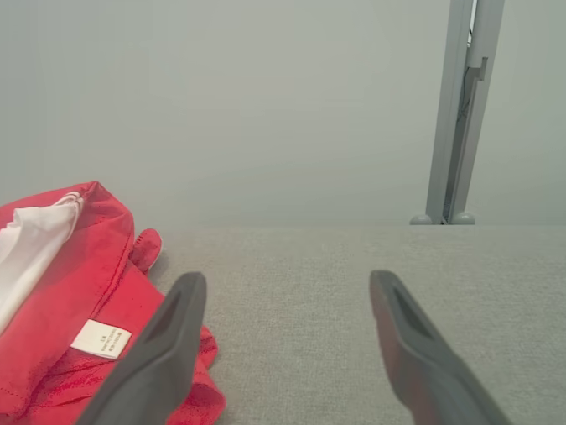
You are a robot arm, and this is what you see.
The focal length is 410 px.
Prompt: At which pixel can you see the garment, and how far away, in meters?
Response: (x=26, y=329), 0.26 metres

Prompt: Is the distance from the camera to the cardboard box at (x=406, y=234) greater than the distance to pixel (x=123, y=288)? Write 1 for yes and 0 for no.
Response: Not in the image

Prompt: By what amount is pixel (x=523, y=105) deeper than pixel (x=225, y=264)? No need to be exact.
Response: 0.24 metres

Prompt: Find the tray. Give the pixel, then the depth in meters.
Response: Not in the image

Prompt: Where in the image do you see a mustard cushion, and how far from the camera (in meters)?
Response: No mustard cushion visible

